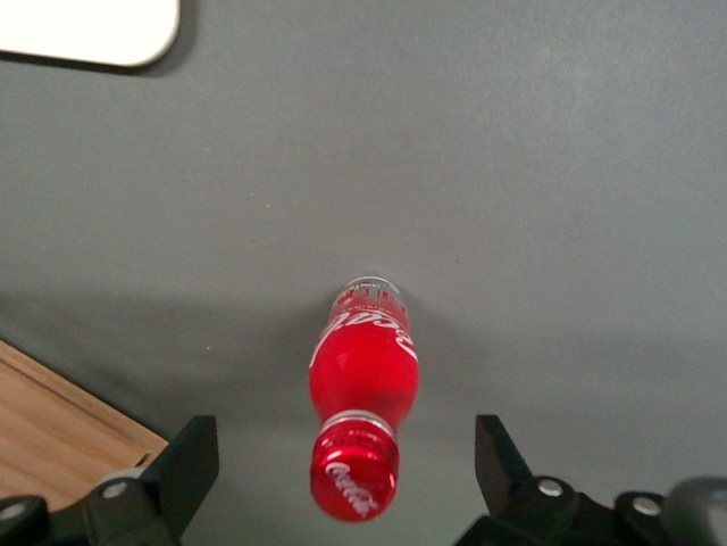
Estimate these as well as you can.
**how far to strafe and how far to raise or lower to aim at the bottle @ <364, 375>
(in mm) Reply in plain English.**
It needs 8 millimeters right and 11 millimeters up.

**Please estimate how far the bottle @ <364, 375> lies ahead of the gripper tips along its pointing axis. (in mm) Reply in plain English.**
18 millimeters or so.

